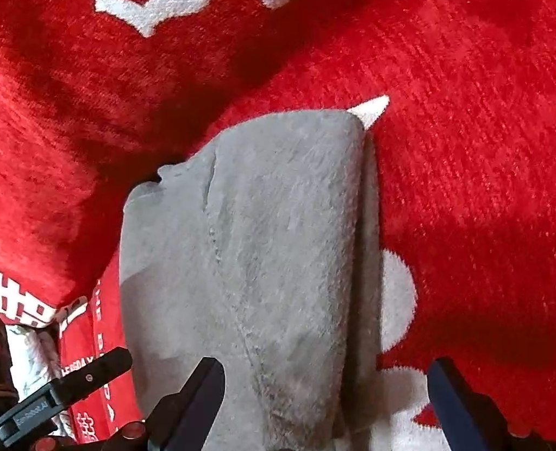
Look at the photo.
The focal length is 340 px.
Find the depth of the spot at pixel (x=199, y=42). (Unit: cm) 18.6cm.
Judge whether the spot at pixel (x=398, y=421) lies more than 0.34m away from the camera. Nope.
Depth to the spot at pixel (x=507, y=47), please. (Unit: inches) 5.3in.
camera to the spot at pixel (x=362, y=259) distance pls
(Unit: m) 0.169m.
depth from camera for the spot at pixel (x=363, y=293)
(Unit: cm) 16.6cm.
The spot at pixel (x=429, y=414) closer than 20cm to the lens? Yep.
